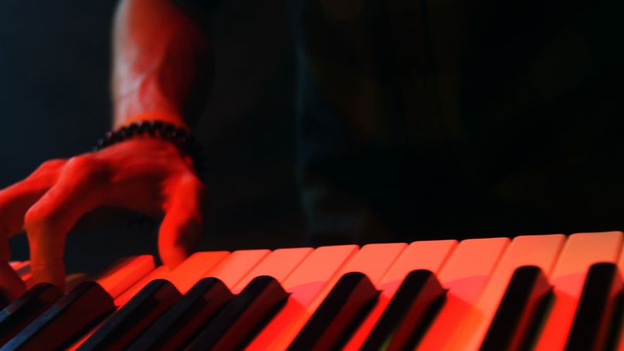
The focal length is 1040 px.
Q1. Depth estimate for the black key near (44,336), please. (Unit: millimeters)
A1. About 466 millimeters

